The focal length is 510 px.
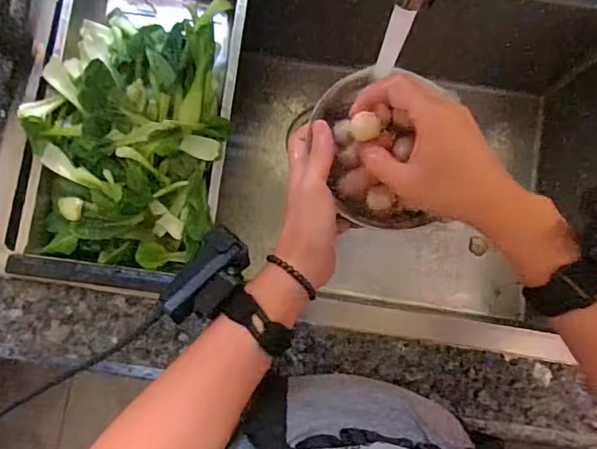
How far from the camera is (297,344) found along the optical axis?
0.506 m

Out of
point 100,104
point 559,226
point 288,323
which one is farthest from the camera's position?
point 100,104

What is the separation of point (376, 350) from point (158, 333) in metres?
0.218

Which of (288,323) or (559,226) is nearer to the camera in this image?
(559,226)

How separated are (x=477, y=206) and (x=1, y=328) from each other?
462mm

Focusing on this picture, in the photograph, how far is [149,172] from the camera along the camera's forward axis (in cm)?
52.5

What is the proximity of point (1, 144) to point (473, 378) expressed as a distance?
0.532m

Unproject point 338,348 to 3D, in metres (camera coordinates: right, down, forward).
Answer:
(0.039, 0.124, 0.510)

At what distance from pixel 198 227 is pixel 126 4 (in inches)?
11.05

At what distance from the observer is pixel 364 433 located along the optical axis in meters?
0.353

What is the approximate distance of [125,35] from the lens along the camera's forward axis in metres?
0.543

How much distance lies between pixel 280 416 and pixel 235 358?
0.068 m

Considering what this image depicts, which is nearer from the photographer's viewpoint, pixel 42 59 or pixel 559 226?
pixel 559 226

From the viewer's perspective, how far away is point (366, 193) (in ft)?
1.306

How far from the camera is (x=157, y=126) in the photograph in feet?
1.709

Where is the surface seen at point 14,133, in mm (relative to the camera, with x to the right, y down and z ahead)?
(-293, -92, 524)

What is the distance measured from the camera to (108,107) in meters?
0.513

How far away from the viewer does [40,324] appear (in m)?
0.508

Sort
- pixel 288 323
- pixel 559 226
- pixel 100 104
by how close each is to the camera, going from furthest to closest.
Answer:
pixel 100 104 > pixel 288 323 > pixel 559 226

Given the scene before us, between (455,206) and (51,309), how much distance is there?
401mm

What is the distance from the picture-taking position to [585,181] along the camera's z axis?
1.938ft

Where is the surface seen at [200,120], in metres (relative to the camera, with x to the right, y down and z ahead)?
(-0.102, -0.107, 0.532)
